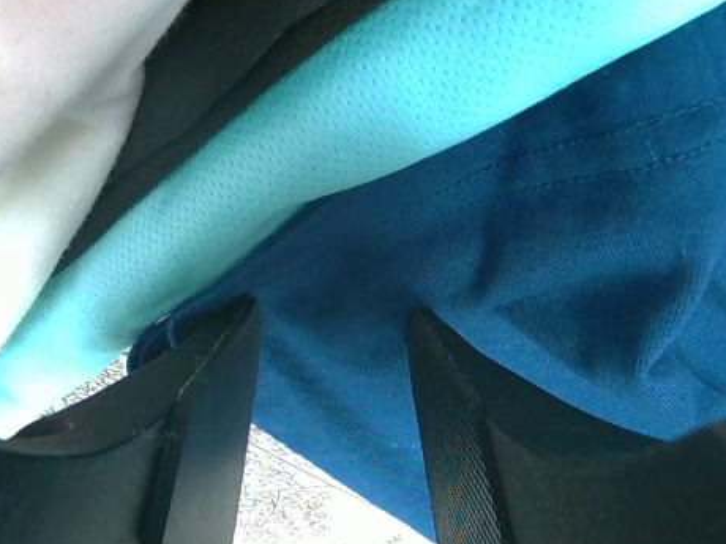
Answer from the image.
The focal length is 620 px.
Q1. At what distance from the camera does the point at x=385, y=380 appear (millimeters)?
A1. Its depth is about 160 mm.

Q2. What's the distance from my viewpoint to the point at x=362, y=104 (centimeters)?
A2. It's about 9.2 cm away.

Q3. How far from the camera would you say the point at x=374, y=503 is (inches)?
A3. Estimated at 7.5 in.

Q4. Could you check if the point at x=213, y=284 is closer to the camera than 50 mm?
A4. no

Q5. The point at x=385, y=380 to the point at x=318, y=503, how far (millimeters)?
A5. Just about 72 mm.

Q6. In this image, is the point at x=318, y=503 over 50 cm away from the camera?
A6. no

